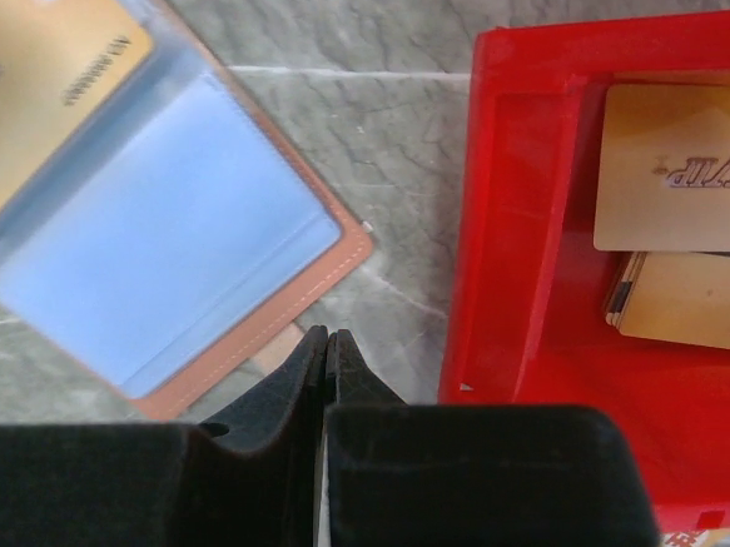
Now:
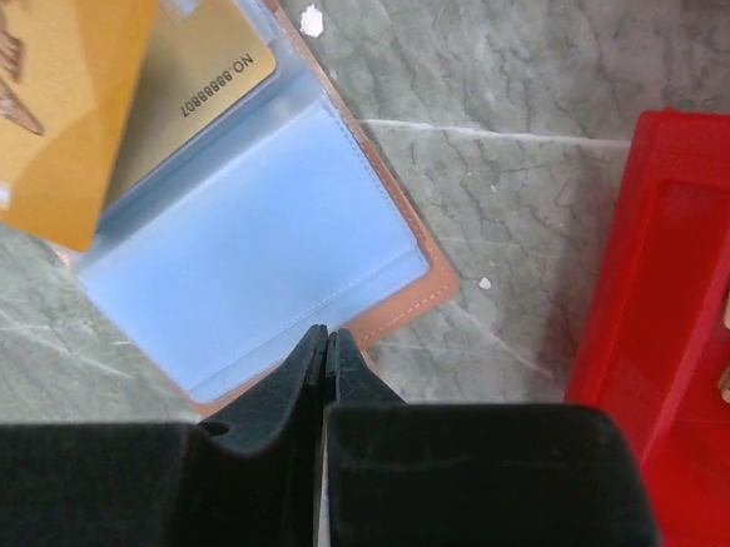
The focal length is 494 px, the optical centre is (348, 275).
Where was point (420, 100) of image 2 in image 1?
[274, 44]
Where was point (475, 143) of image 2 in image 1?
[335, 84]
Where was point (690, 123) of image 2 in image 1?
[515, 38]
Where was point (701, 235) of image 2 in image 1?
[539, 147]
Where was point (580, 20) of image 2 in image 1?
out of view
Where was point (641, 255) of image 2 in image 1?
[492, 175]
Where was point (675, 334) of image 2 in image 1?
[530, 249]
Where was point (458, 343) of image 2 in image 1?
[349, 291]
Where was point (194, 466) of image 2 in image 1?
on the gripper
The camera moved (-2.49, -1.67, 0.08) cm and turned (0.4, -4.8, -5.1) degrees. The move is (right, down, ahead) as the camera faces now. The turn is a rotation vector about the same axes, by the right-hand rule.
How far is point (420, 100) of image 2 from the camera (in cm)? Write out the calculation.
In image 1: (274, 44)
Lens distortion: small
Without the rotation = (274, 44) rotated by (-0.4, 4.8, 5.1) degrees = (336, 46)
Disparity in x = 336 - 420 = -84 px
Pixels from centre = 336 - 348 = -12 px
Depth = (focal length * move right - pixels from centre * move ahead) / disparity = (494 * (-2.49) - (-12) * 0.08) / (-84) = (-1230.06 - (-0.96)) / (-84) = -1229.1 / (-84) = 14.6 cm
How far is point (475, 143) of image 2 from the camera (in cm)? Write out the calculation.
In image 1: (335, 84)
Lens distortion: small
Without the rotation = (335, 84) rotated by (-0.4, 4.8, 5.1) degrees = (393, 89)
Disparity in x = 393 - 475 = -82 px
Pixels from centre = 393 - 348 = 45 px
Depth = (focal length * move right - pixels from centre * move ahead) / disparity = (494 * (-2.49) - 45 * 0.08) / (-82) = (-1230.06 - 3.6) / (-82) = -1233.66 / (-82) = 15.0 cm
